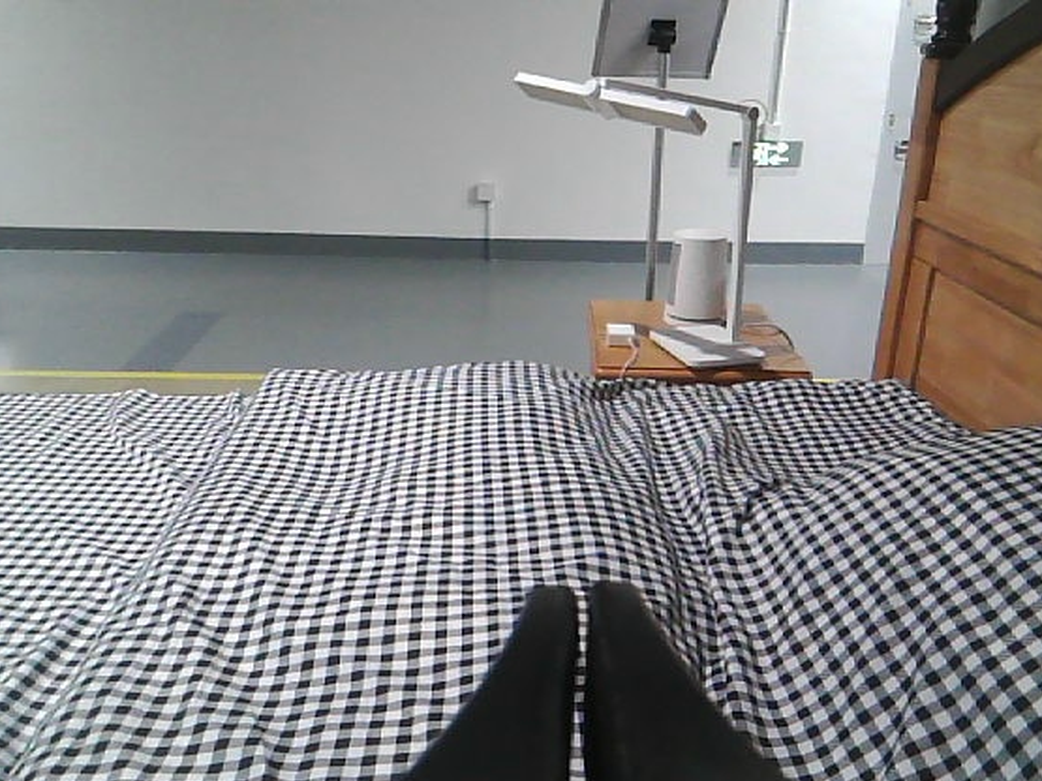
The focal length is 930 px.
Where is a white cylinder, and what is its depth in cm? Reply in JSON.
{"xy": [697, 273], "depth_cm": 190.8}
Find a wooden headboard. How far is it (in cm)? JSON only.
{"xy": [1031, 246], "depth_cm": 111.2}
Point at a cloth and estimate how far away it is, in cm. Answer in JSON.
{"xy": [451, 489], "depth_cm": 102.5}
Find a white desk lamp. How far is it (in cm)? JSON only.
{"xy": [628, 98], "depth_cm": 146.5}
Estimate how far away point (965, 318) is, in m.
1.320
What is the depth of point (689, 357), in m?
1.724
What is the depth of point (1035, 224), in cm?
110.5
